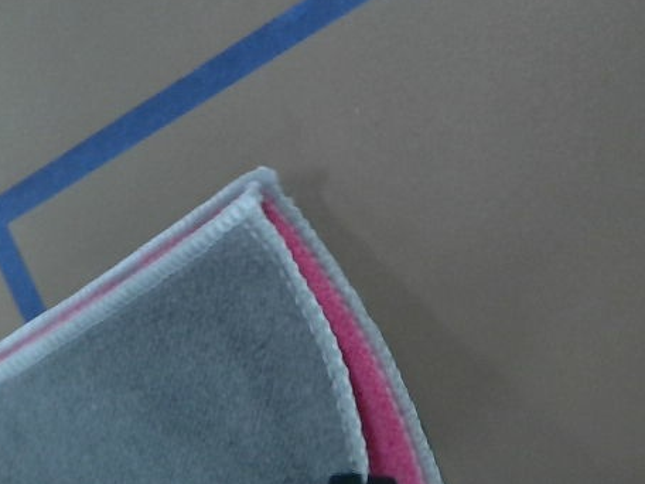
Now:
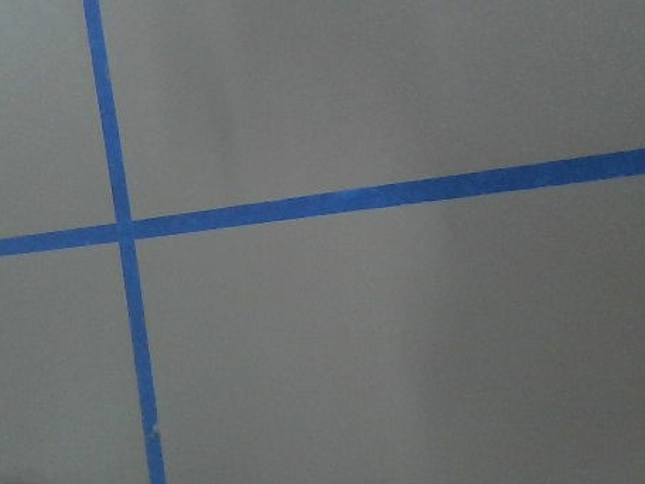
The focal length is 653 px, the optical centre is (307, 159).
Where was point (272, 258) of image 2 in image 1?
[216, 161]
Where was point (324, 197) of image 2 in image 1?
[263, 35]
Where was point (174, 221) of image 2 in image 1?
[56, 172]
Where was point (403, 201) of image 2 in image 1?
out of view
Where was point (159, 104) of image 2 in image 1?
out of view
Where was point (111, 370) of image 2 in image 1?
[33, 440]
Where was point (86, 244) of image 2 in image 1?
out of view
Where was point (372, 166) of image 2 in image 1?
out of view
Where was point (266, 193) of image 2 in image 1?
[176, 68]
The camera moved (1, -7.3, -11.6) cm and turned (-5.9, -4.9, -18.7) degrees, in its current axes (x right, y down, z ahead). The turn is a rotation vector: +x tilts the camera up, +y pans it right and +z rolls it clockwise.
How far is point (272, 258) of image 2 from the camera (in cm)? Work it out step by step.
Match in image 1: (216, 161)
Lens distortion: small
Without the rotation = (216, 161) rotated by (5.9, 4.9, 18.7) degrees = (286, 75)
Disparity in y = 75 - 258 = -183 px
Pixels from centre = 75 - 159 = -84 px
Depth = (focal length × move down - pixels from centre × move ahead) / disparity = (653 × (-7.3) - (-84) × (-11.6)) / (-183) = (-4766.9 - 974.4) / (-183) = -5741.3 / (-183) = 31.4 cm
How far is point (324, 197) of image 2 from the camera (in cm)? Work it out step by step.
Match in image 1: (263, 35)
Lens distortion: small
Without the rotation = (263, 35) rotated by (5.9, 4.9, 18.7) degrees = (372, -34)
Disparity in y = -34 - 197 = -231 px
Pixels from centre = -34 - 159 = -193 px
Depth = (focal length × move down - pixels from centre × move ahead) / disparity = (653 × (-7.3) - (-193) × (-11.6)) / (-231) = (-4766.9 - 2238.8) / (-231) = -7005.7 / (-231) = 30.3 cm
